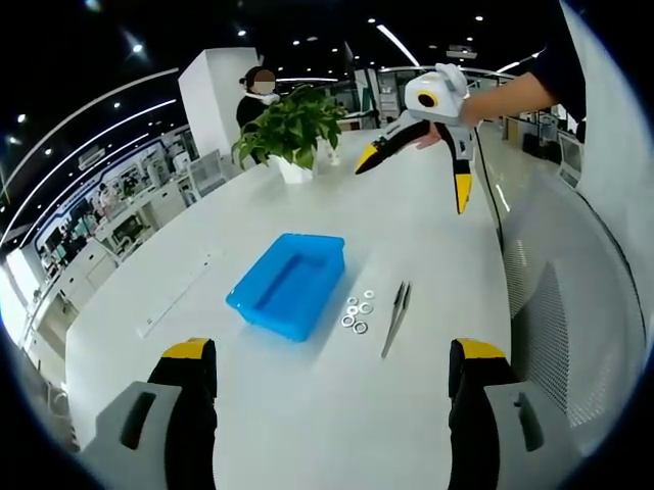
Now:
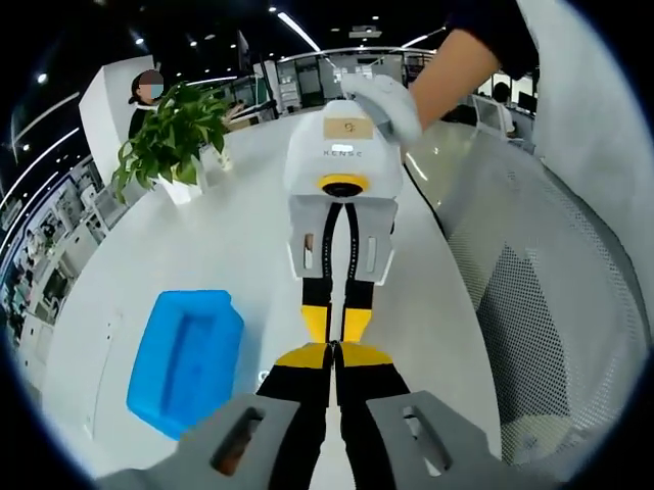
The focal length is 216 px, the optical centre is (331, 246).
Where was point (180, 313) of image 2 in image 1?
[293, 253]
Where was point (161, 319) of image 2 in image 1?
[278, 251]
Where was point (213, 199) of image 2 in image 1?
[322, 184]
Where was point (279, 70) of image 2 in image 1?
[380, 80]
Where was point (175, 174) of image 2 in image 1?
[295, 157]
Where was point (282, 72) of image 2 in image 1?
[383, 82]
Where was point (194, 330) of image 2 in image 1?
[301, 266]
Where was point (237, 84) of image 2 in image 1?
[337, 86]
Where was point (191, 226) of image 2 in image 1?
[303, 200]
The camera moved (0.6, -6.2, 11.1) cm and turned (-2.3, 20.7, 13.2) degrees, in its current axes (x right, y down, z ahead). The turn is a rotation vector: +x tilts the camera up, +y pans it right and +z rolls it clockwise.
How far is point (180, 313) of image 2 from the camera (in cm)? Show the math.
Same point in image 1: (293, 253)
Lens distortion: too large to triangulate
Estimated depth ≈ 23.4 cm
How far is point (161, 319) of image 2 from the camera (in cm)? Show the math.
Same point in image 1: (278, 251)
Lens distortion: too large to triangulate
Estimated depth ≈ 20.1 cm
